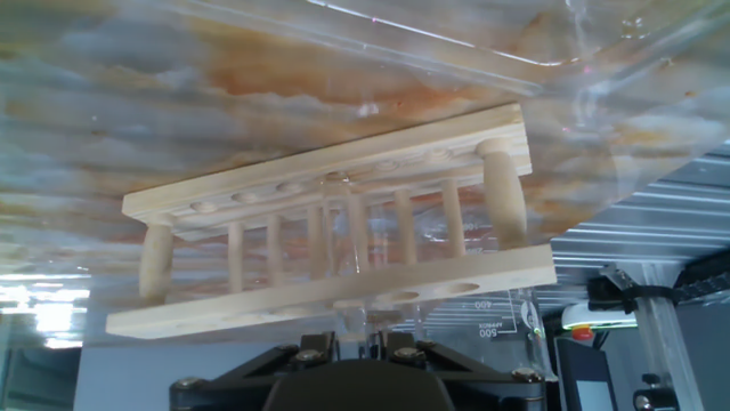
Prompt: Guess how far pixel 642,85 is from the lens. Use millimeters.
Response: 247 mm.

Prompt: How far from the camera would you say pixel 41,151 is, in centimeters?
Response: Pixel 41,151 sits about 26.3 cm away.

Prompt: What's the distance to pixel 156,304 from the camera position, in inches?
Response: The depth is 11.6 in.

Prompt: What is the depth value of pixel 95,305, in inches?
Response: Roughly 22.5 in from the viewpoint.

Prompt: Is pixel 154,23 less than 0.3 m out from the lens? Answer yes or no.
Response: yes

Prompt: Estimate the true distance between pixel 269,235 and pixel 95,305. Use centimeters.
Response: About 35.4 cm, straight-line.

